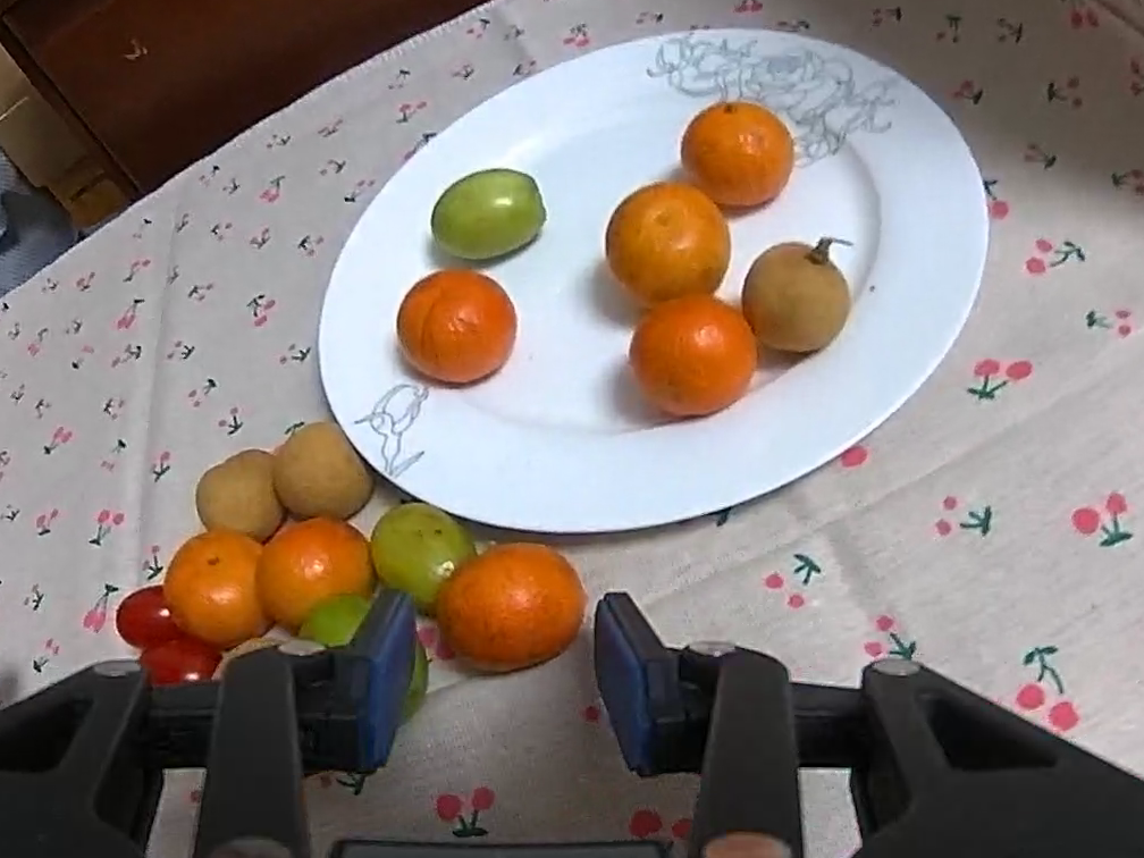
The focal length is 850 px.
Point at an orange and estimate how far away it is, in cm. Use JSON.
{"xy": [510, 606], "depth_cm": 17.2}
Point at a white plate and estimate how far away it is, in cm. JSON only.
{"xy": [907, 377], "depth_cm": 17.6}
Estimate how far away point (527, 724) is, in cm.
17.7
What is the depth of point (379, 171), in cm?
33.9
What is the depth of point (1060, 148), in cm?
20.8
